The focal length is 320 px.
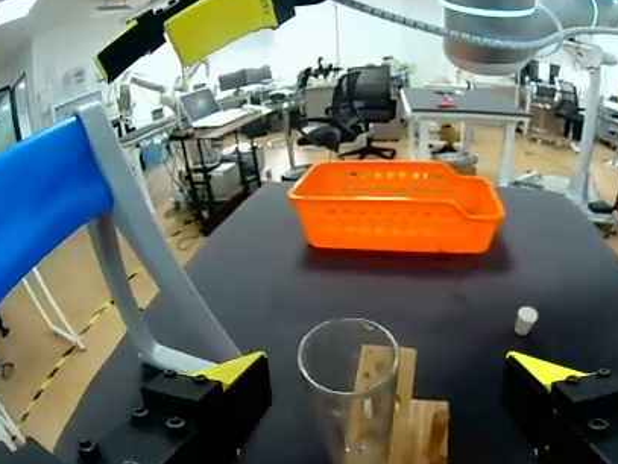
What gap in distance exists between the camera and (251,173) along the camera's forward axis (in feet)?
9.004

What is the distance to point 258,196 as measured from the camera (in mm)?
689

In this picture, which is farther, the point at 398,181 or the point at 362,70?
the point at 362,70

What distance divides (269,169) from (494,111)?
2.313 meters

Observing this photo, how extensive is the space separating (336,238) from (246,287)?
0.143m

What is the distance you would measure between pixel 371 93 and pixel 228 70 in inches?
145.77

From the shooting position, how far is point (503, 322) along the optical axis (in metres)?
0.294

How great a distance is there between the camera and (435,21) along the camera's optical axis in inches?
151.14

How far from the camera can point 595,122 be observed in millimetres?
1468

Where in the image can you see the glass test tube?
(349,413)

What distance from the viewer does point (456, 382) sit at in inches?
9.74

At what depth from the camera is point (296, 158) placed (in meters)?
3.385

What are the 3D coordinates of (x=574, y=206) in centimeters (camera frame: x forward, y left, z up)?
(47.7, -51.7, 5.5)

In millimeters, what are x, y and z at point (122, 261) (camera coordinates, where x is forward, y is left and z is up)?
(261, 175, -25)

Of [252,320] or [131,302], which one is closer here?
[131,302]

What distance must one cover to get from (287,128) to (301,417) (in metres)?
2.557

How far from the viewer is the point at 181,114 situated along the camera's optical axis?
8.064 ft

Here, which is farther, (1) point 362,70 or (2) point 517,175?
(1) point 362,70
